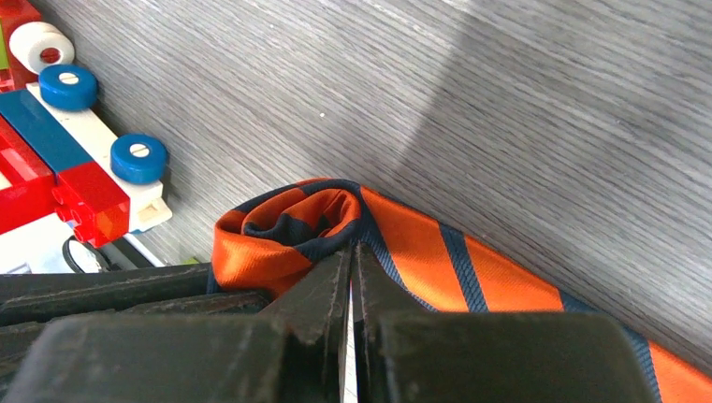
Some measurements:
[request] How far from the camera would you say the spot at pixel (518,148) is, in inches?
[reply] approximately 4.6 inches
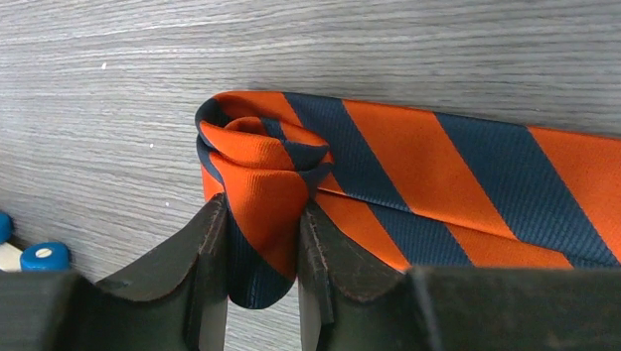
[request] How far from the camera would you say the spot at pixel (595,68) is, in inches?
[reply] approximately 4.7 inches
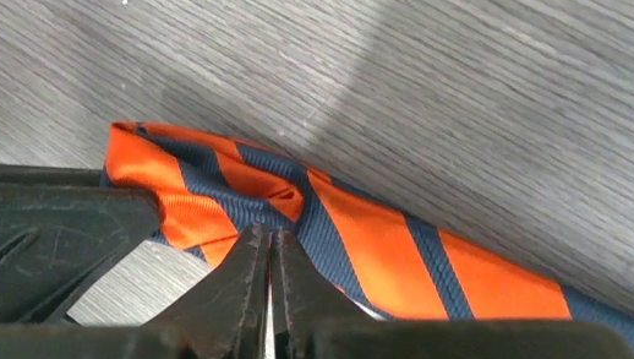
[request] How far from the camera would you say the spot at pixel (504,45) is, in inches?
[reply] approximately 4.9 inches
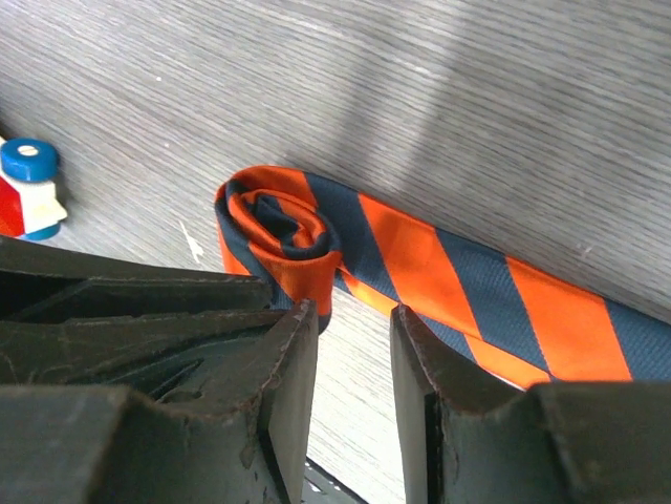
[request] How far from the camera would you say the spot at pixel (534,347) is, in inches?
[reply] approximately 5.6 inches
